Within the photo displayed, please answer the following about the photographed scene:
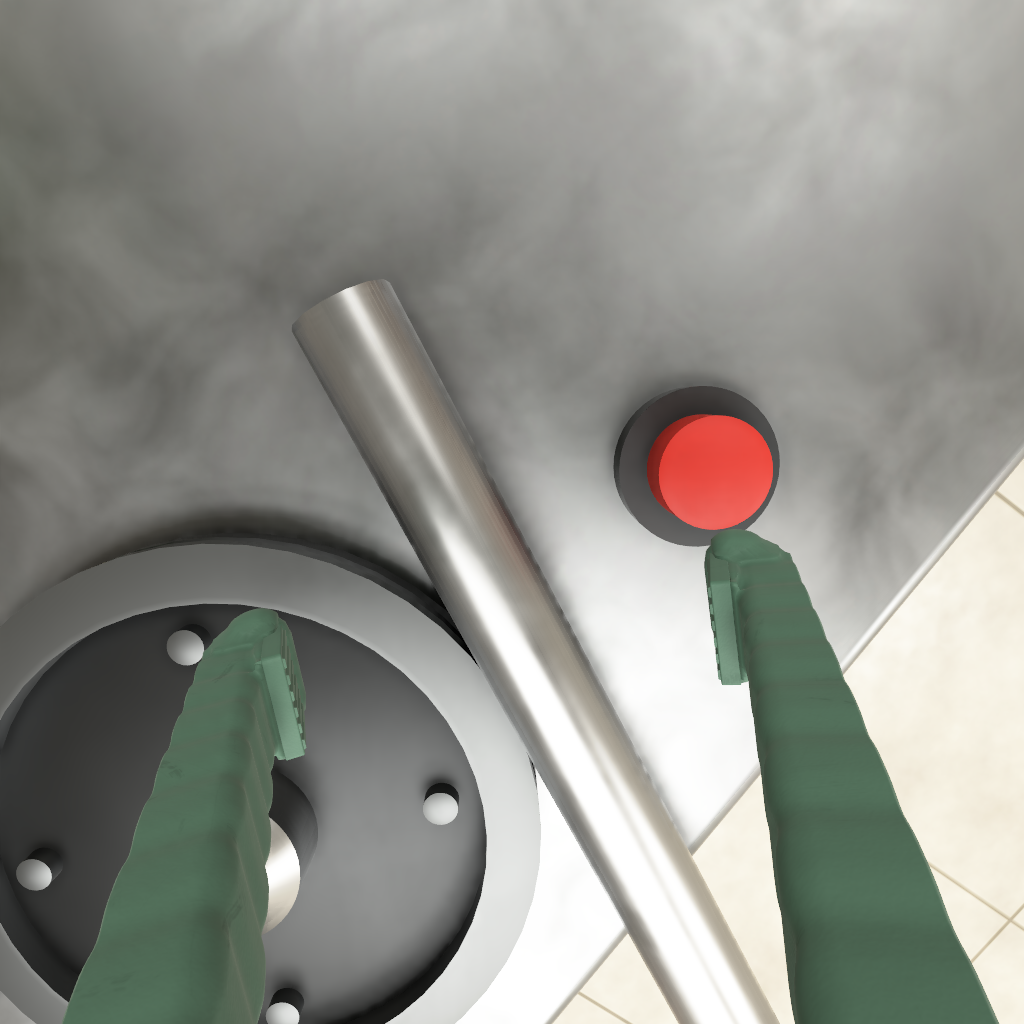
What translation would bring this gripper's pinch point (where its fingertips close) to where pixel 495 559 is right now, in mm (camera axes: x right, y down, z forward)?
(-3, -20, 33)

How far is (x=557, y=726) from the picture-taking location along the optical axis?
10.77 inches

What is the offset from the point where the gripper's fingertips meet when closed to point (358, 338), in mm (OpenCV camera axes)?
(-54, -104, 16)

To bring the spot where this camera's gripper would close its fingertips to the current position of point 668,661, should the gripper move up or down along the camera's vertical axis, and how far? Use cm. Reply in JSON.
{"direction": "down", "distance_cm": 3.3}

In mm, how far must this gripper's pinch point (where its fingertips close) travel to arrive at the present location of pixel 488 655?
47

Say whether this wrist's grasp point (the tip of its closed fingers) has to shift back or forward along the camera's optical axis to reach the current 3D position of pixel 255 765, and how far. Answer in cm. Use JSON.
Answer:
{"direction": "back", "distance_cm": 8.2}

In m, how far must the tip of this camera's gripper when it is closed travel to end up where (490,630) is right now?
0.039

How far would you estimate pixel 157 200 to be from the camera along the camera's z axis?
278 mm

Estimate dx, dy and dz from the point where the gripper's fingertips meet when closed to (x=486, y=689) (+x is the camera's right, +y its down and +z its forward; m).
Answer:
(-0.008, 0.039, 0.060)

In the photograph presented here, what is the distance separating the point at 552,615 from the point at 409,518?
0.072 m

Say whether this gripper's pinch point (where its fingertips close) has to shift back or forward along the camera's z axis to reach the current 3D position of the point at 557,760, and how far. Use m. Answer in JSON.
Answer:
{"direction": "forward", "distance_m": 0.048}

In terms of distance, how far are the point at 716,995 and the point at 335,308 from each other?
338 mm

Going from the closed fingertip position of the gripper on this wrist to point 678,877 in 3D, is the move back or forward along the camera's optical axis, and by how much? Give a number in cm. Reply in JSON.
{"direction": "forward", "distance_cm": 6.1}

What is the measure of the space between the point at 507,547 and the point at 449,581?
0.027m

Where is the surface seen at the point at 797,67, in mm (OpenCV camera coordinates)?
(119, -185, 273)

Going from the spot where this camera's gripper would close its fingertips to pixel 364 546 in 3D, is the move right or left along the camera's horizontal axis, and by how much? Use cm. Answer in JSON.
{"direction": "left", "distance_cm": 6.5}

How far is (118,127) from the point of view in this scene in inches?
10.74

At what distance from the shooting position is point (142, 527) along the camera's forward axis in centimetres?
30.1

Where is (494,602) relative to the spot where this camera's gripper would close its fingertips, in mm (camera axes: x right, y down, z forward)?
(-4, -3, 34)

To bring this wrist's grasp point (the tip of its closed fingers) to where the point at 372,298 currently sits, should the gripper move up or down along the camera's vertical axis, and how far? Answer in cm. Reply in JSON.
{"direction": "up", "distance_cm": 12.0}
